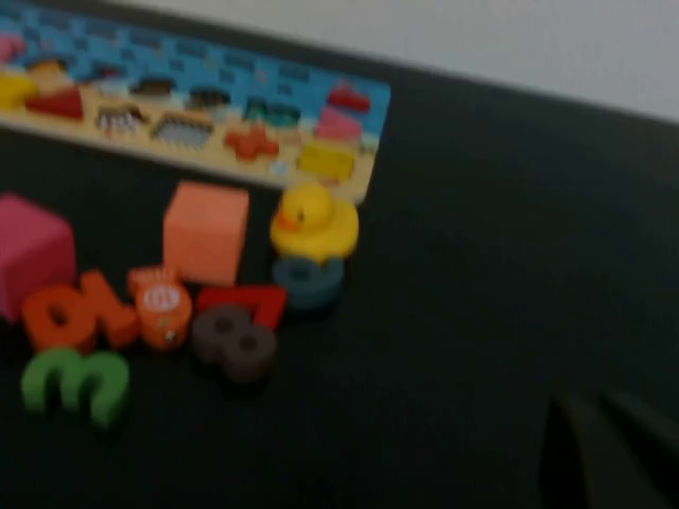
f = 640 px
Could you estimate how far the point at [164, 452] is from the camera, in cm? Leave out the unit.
19.9
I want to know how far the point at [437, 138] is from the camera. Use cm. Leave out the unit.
39.1
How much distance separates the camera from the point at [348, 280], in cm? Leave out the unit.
27.9
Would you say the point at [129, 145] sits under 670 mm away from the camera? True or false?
true
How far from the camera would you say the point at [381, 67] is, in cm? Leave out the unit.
45.3
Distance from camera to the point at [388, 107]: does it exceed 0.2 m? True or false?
true
